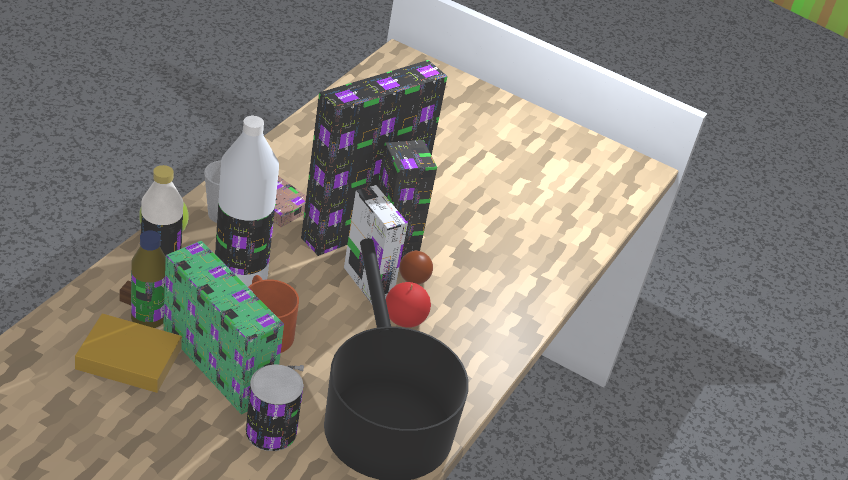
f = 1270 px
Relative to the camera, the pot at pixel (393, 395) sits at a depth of 1.9 metres.
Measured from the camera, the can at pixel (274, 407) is 1.8 metres away.
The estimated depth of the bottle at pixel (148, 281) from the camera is 1.9 metres.
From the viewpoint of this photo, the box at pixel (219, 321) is 1.8 metres away.
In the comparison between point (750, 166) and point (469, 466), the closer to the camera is point (469, 466).
